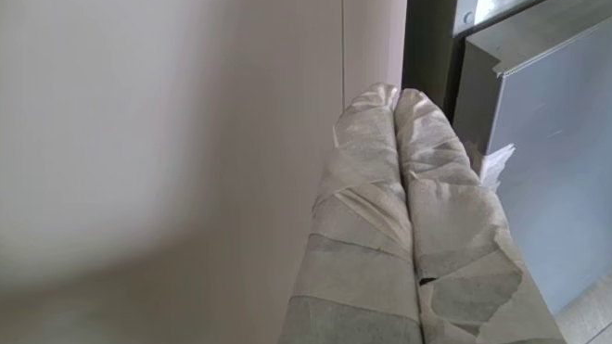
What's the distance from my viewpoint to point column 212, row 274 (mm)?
About 599 mm.

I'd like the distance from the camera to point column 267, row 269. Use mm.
Point column 267, row 269 sits about 649 mm away.

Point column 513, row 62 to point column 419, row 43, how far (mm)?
Around 93 mm.

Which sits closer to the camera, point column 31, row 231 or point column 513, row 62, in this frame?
Point column 31, row 231 is nearer.

